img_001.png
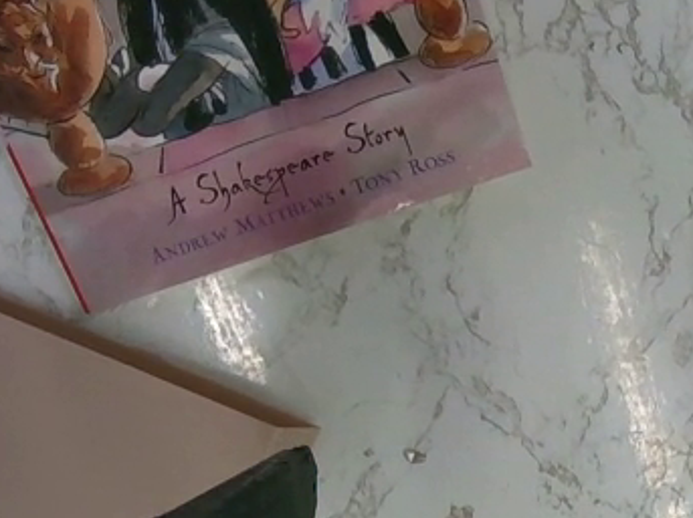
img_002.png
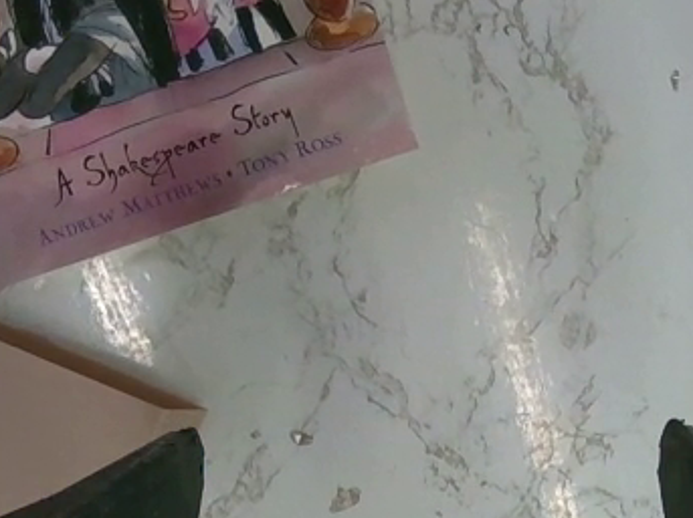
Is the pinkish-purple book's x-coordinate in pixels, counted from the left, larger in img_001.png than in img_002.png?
yes

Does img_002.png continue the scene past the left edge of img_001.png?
no

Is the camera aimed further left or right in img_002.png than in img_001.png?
right

